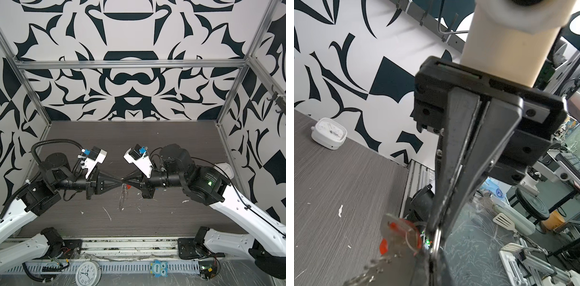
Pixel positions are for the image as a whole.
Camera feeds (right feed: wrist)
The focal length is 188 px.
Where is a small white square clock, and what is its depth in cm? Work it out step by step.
Position in the image: (329, 133)
Edge pixels: (321, 145), (336, 121)
Apparent span = √((336 − 321)² + (145 − 121)²) = 28 px
True span ≈ 9.0 cm
Depth = focal length × true span ÷ apparent span = 188 × 9.0 ÷ 28 = 60.4 cm
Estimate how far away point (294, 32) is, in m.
0.60
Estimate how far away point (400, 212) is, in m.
0.57
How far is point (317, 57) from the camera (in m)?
0.63
